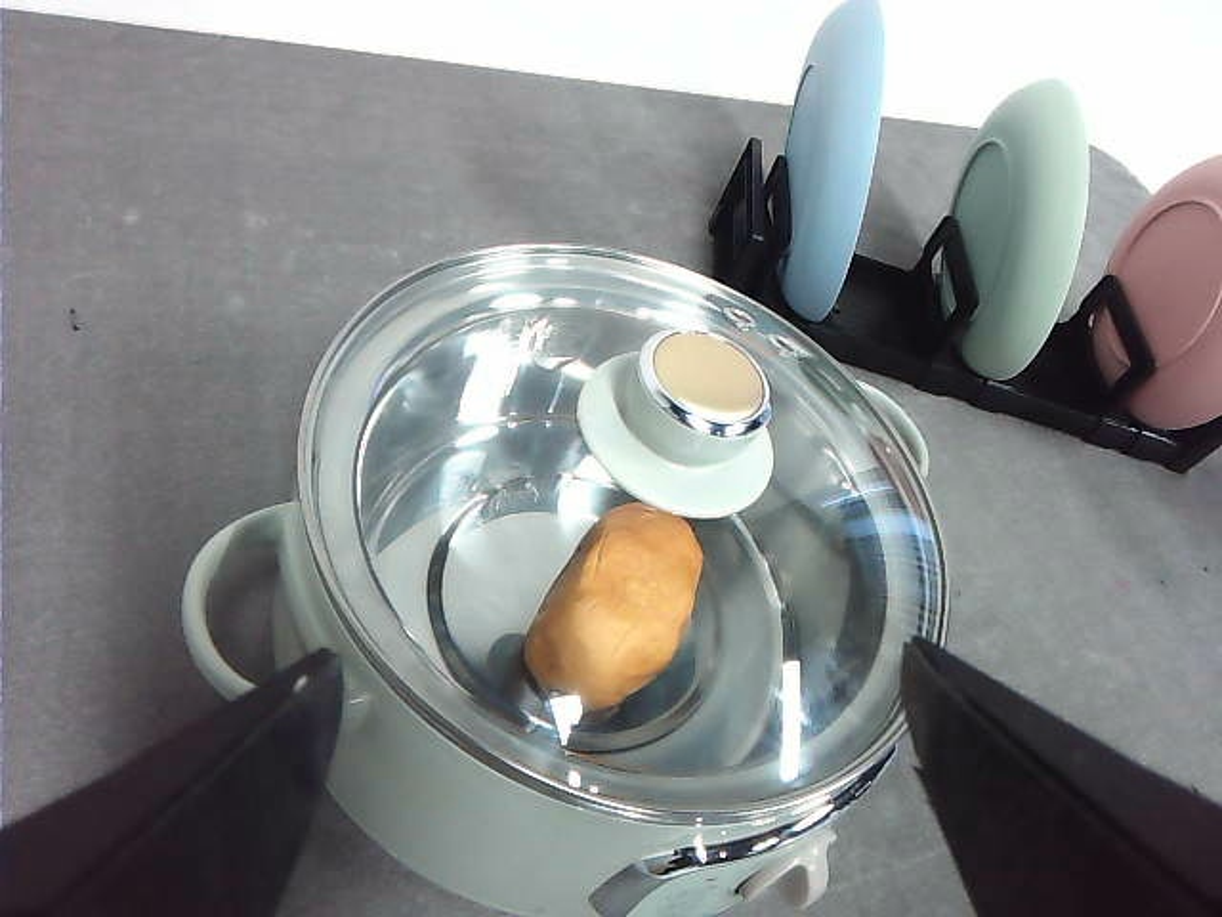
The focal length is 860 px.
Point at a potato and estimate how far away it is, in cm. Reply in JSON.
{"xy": [608, 625], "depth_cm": 32.1}
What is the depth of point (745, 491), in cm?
28.5
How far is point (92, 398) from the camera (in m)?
0.426
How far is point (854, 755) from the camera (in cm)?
28.3
